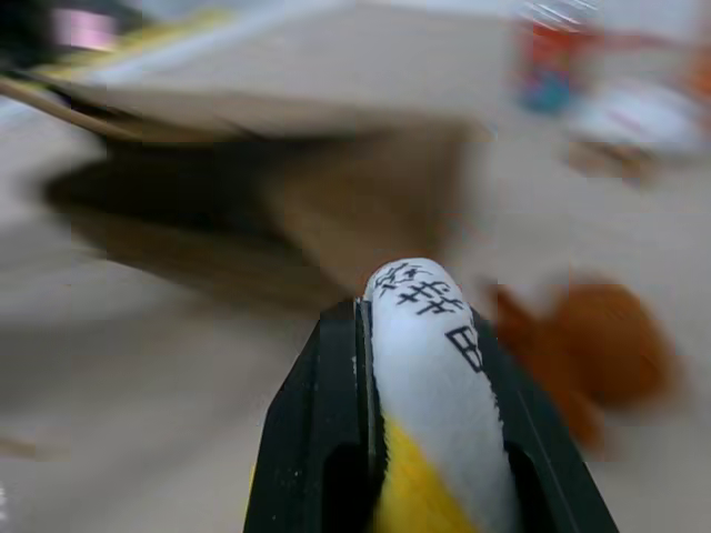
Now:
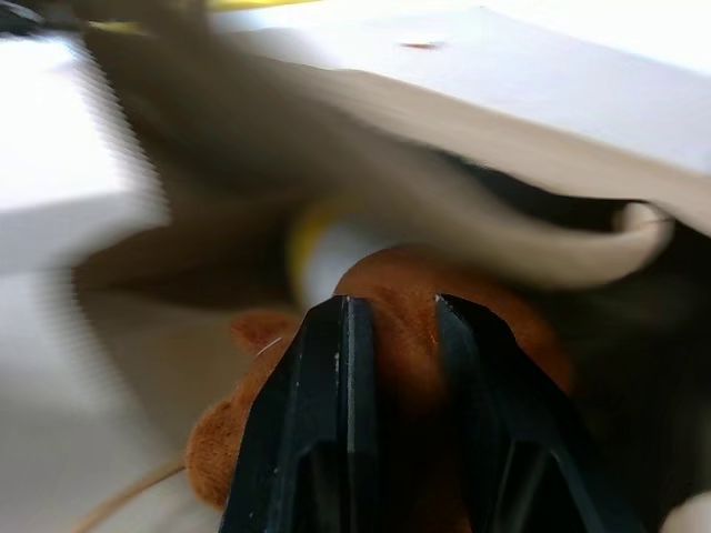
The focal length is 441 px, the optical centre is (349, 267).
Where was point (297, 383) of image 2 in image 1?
on the gripper
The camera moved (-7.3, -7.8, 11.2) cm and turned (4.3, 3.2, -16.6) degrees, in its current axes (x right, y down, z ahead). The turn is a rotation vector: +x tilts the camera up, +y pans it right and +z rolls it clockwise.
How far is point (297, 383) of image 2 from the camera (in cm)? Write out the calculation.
Same point in image 1: it moves with the camera, so can't triangulate
Depth: about 6.6 cm
